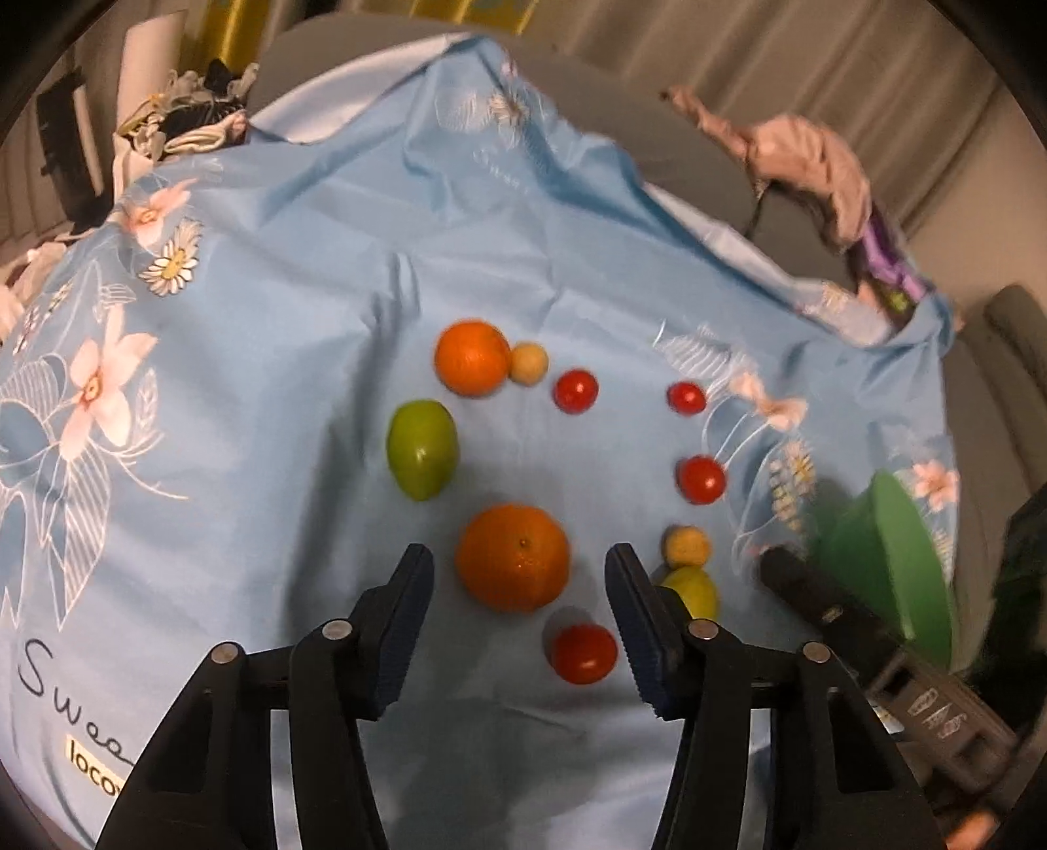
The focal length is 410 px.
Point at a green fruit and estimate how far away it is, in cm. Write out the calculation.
Location: (422, 448)
Edges: (415, 401), (431, 498)
Span in pixels = sqrt((431 - 415)**2 + (498 - 401)**2) = 98 px
Real span ~ 4.3 cm
Depth = focal length * real span / span in pixels = 410 * 4.3 / 98 = 18.0 cm
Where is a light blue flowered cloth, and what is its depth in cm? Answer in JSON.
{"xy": [261, 326], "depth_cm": 17.8}
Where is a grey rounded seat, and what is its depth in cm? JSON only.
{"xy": [707, 163], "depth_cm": 42.8}
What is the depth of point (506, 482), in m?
0.204
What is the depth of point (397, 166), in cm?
33.1
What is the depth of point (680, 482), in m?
0.240
